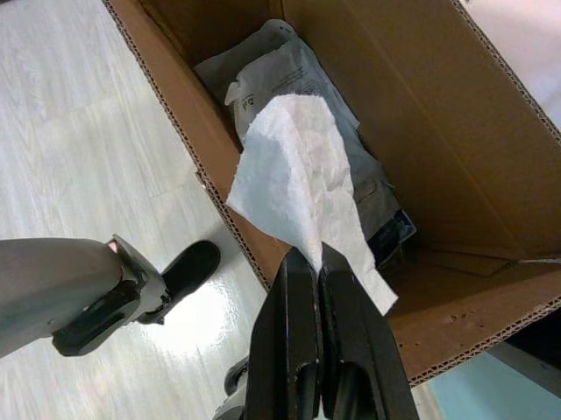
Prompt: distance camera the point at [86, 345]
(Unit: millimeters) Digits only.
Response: 317

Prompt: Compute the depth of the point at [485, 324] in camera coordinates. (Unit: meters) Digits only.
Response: 0.214

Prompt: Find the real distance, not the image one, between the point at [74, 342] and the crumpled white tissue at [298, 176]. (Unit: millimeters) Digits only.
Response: 311

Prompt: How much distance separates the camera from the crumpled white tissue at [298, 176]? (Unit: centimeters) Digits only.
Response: 9.3

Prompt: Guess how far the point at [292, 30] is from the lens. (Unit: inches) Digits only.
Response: 19.4

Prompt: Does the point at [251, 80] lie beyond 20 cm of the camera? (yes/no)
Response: Yes

